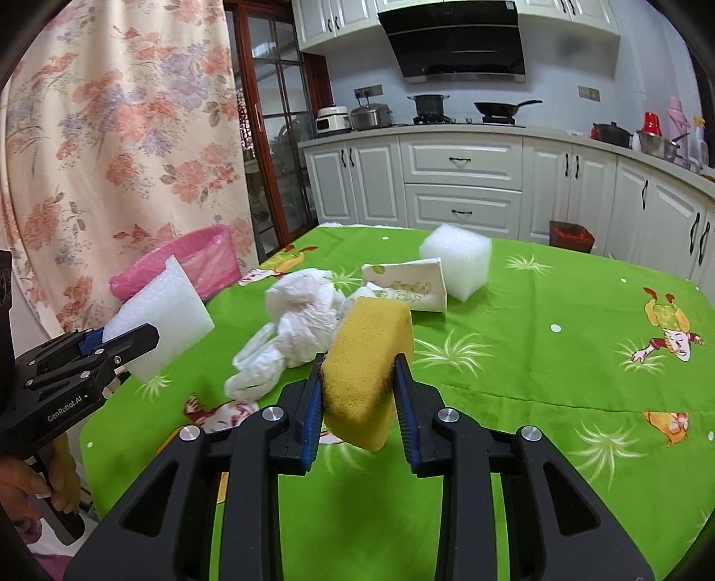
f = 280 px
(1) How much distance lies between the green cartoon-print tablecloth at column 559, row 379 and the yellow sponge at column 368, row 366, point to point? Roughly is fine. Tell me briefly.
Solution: ~18 cm
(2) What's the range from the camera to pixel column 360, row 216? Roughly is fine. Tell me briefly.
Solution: 194 cm or so.
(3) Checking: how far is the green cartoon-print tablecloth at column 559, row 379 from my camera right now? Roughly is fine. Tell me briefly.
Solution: 18 cm.
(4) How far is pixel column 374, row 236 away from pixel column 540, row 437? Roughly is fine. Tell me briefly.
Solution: Roughly 44 cm in a straight line.
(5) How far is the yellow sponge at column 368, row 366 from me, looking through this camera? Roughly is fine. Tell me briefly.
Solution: Close to 10 cm.
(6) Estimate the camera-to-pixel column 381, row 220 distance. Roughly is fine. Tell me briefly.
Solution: I'd say 188 cm.
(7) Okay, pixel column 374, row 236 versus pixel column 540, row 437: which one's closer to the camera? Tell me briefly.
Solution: Pixel column 540, row 437 is nearer the lens.
